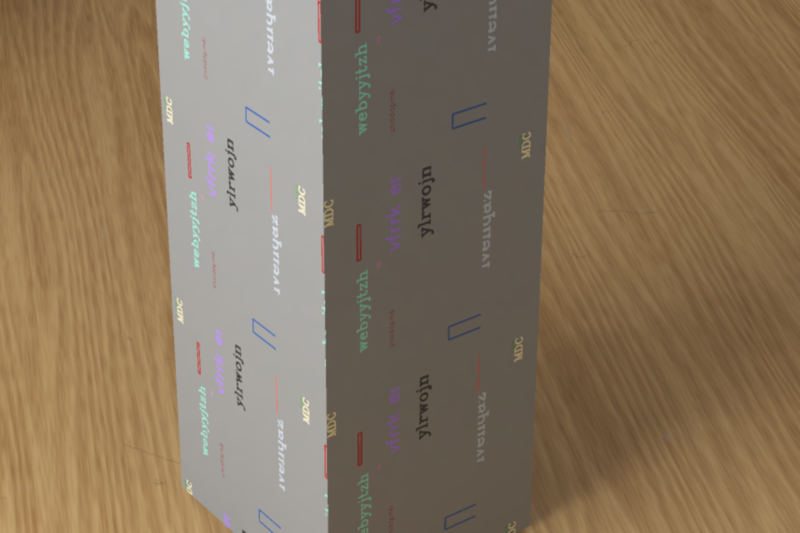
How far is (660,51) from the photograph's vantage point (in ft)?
2.993

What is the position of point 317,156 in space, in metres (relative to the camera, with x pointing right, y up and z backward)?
(-0.020, 0.026, -0.528)

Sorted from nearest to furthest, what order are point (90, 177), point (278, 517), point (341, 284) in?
point (341, 284) < point (278, 517) < point (90, 177)

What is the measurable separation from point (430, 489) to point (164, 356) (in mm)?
142

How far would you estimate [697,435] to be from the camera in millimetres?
672

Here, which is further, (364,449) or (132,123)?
(132,123)

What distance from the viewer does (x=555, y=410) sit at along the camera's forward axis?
0.684 metres

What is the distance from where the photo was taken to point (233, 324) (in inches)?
23.20

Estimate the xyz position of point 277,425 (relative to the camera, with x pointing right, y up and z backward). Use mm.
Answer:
(-32, -42, -586)

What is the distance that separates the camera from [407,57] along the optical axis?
0.529 metres

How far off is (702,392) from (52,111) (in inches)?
11.85

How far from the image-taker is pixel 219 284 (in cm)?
58.9

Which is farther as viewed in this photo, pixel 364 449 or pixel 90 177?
pixel 90 177

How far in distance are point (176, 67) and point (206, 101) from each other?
1.5cm

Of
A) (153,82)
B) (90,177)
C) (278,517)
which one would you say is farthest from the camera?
(153,82)

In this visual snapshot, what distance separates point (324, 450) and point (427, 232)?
0.204ft

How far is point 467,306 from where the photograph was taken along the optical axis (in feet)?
1.896

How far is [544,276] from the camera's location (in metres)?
0.754

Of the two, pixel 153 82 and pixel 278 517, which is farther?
pixel 153 82

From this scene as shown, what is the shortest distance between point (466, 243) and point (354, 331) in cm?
3.8

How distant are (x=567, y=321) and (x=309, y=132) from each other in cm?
22.1

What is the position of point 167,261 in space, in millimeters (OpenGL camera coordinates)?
(-80, 2, -762)

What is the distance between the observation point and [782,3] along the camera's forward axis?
95.5 cm
